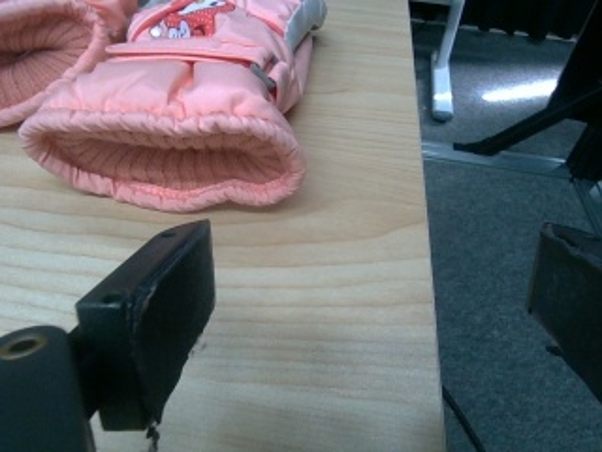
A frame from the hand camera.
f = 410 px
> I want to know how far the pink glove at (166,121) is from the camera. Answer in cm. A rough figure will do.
About 14 centimeters
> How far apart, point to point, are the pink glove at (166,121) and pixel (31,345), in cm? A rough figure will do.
About 9 centimeters
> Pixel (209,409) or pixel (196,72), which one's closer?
Pixel (209,409)
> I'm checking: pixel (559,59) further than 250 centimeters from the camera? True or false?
False
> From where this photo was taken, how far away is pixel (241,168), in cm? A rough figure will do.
About 16 centimeters
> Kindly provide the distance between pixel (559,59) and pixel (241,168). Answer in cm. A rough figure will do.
About 207 centimeters
